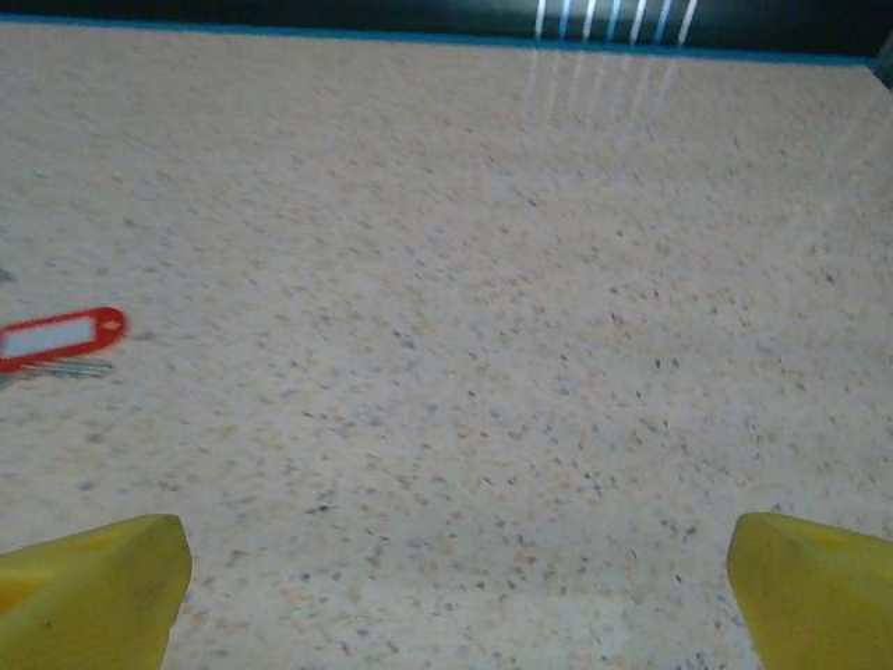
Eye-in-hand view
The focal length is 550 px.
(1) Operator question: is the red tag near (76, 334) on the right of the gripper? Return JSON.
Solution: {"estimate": false}
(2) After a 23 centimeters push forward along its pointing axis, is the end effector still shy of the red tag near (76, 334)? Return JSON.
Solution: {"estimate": false}
